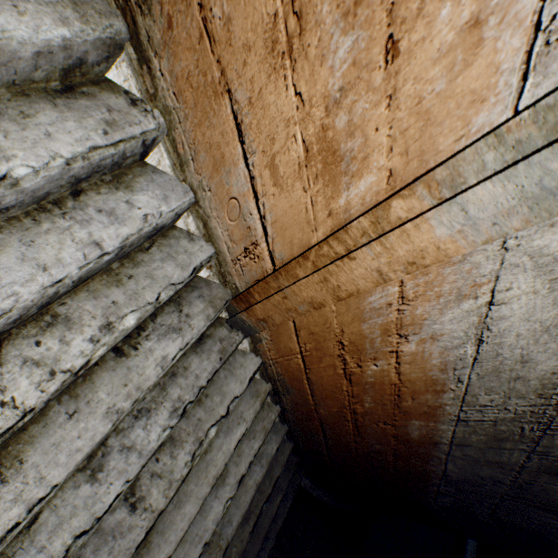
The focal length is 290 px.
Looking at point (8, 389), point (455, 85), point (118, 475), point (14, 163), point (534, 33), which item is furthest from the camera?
point (118, 475)

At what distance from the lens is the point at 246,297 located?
1568 millimetres

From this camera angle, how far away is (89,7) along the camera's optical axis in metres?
0.91

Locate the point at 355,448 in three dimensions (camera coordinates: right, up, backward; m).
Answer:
(0.55, -1.22, -2.11)

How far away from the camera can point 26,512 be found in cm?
96

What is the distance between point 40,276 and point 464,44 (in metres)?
1.28

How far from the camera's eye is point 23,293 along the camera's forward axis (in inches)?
34.0

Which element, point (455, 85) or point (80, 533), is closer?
point (455, 85)

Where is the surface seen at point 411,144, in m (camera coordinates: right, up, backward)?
(0.36, 0.37, -0.79)

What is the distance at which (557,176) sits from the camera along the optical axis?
633 millimetres

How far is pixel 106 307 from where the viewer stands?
1.12m

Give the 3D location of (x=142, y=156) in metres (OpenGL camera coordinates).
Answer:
(-0.57, 0.51, -1.20)

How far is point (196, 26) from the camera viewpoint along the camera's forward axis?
2.88ft

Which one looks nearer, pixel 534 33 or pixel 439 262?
pixel 534 33

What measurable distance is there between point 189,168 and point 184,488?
5.62 ft

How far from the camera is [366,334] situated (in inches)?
52.3

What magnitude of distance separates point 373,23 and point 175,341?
4.49 feet

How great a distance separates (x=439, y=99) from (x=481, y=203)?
0.28m

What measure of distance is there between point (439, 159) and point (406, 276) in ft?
1.34

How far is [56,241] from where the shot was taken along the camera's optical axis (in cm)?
95

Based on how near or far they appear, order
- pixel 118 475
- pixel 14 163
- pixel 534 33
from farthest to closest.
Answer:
pixel 118 475, pixel 14 163, pixel 534 33

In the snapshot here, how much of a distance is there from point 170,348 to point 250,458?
1.23 meters
